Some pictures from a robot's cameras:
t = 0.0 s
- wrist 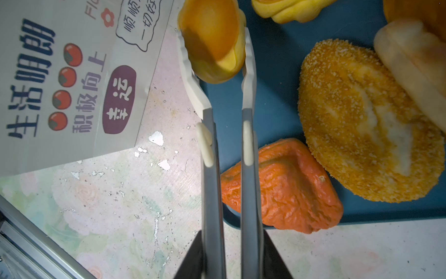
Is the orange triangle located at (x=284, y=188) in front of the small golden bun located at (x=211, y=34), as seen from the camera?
no
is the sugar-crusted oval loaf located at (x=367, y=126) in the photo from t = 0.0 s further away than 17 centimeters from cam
no
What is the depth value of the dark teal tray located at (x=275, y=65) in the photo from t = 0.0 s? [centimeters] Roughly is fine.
19
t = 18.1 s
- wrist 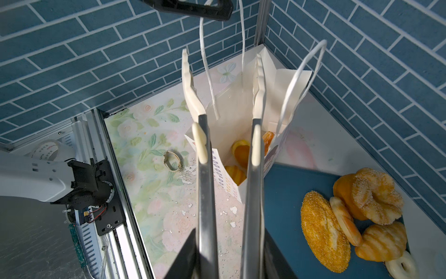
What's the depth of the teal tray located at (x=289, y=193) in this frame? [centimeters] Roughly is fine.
46
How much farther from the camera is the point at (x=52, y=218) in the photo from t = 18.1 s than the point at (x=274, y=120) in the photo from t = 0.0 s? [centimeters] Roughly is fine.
24
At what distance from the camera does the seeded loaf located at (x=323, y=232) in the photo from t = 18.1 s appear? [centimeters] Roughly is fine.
37
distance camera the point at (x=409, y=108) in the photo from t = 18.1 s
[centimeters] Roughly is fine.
39
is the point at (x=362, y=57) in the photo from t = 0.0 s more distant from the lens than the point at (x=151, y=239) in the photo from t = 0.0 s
no
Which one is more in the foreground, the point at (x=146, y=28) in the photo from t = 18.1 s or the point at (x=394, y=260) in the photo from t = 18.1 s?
point at (x=394, y=260) in the photo from t = 18.1 s
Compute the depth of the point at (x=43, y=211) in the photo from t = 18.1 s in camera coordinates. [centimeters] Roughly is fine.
45
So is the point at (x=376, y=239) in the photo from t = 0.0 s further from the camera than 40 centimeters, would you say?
no
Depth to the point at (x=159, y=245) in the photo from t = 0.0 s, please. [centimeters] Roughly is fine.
25
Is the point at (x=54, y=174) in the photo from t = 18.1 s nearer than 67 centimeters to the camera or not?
yes
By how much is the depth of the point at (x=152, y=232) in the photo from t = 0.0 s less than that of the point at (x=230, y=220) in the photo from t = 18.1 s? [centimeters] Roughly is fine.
19
